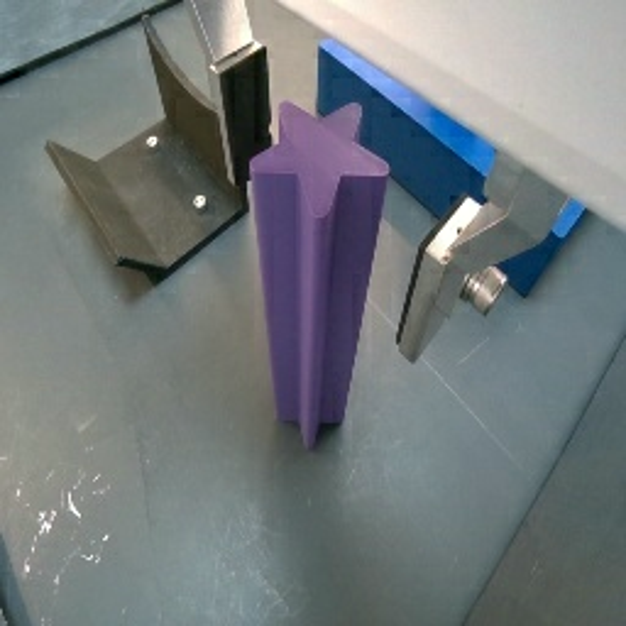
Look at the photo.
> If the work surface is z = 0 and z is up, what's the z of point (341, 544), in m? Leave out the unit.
0.000
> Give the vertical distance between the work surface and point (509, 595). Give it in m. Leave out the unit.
0.015
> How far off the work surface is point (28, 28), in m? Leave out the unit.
0.021
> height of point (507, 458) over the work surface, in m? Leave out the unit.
0.000
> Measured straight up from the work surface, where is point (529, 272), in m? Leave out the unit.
0.017
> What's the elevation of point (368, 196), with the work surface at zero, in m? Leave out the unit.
0.143
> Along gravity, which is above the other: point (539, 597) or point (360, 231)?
point (360, 231)
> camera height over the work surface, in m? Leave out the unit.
0.229
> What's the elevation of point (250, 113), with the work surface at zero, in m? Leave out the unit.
0.145
